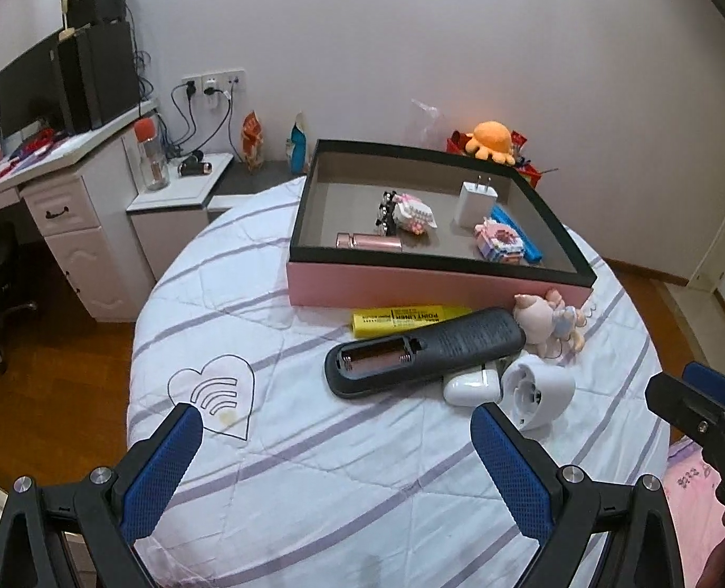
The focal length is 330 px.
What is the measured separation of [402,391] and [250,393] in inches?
4.13

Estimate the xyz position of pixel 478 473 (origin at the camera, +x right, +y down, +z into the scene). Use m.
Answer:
(0.079, 0.116, 0.180)

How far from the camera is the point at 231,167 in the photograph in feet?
3.664

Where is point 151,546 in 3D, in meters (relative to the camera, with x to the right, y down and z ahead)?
(-0.128, 0.157, 0.123)

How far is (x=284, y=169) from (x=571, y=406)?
1157 millimetres

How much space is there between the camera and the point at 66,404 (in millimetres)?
769

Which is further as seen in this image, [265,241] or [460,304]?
[265,241]

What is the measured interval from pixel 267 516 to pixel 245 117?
4.146 feet

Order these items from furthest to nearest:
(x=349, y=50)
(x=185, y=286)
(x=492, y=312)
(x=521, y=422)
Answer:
(x=349, y=50), (x=185, y=286), (x=492, y=312), (x=521, y=422)

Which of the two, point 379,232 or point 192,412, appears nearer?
point 192,412

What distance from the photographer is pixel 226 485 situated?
0.158m

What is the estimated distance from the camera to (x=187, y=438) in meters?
0.089

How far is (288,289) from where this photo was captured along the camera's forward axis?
0.256m

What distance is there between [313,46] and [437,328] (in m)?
1.119

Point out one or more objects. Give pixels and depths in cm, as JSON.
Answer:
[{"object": "pink pig-headed doll", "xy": [547, 323], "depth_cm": 23.7}, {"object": "smooth white plastic fan-like gadget", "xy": [543, 394], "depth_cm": 17.9}, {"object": "rose-gold metal tube", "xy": [369, 241], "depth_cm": 25.6}, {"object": "blue plastic bar", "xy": [517, 230], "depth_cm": 36.2}, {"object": "yellow highlighter", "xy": [407, 316], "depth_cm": 25.5}, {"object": "glossy white earbud case", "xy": [469, 389], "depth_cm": 21.0}]

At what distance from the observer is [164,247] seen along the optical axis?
99.1 centimetres

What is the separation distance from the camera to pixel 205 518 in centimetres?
14.1

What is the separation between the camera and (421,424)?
0.204 m
